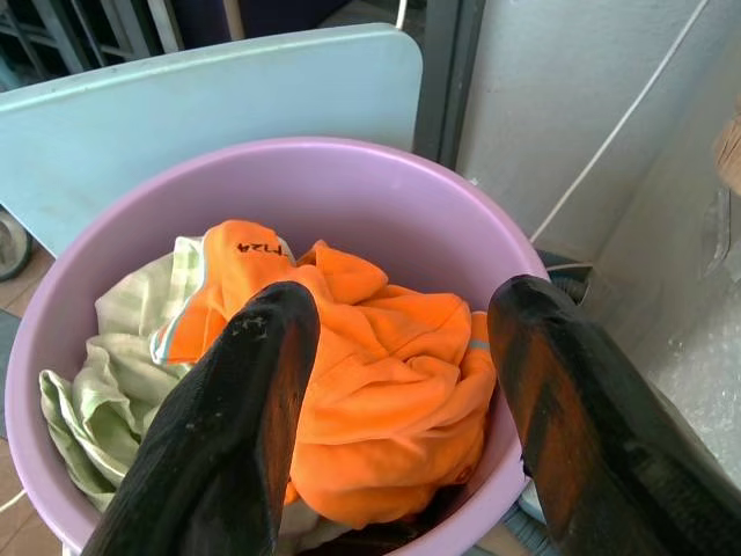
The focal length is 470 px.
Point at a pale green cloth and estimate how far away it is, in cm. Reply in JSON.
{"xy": [97, 360], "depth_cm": 28.9}
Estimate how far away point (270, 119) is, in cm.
40.5
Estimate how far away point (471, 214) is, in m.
0.351
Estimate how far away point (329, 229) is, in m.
0.431
